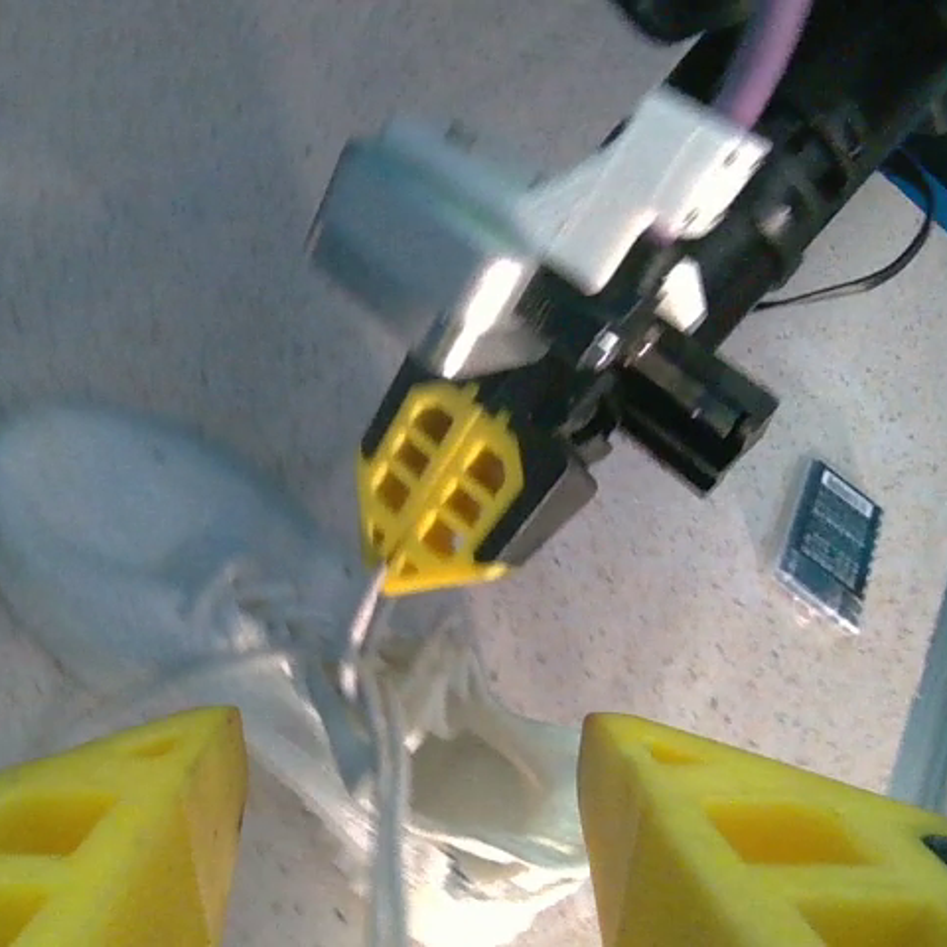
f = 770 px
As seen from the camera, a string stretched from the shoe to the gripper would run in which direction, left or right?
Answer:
right
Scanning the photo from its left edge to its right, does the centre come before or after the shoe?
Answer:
after
